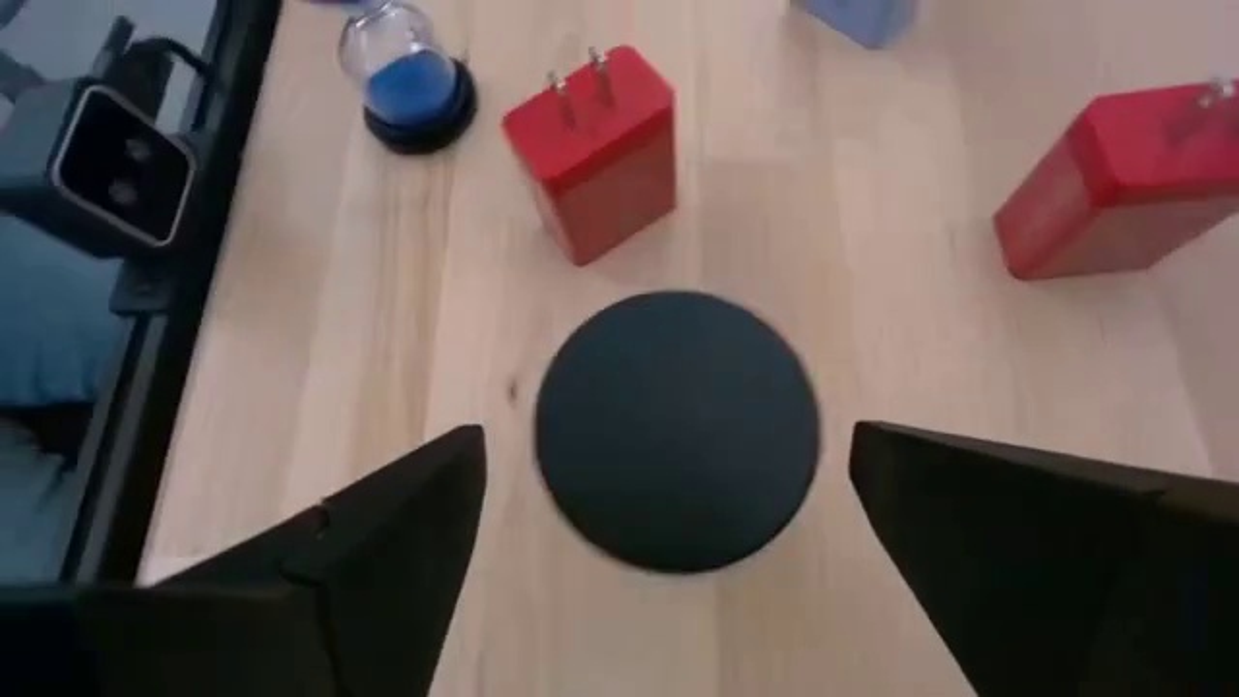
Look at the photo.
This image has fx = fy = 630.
Judging by the image, how wide do you think the red plug block @ 591,132 is? Use m. Digits only.

0.044

Of the two, the small hourglass @ 415,80 and the red plug block @ 591,132, which is closest to the camera?

red plug block

How far is it from the red plug block @ 591,132 over to the small hourglass @ 415,80? Use m. Digits only.

0.093

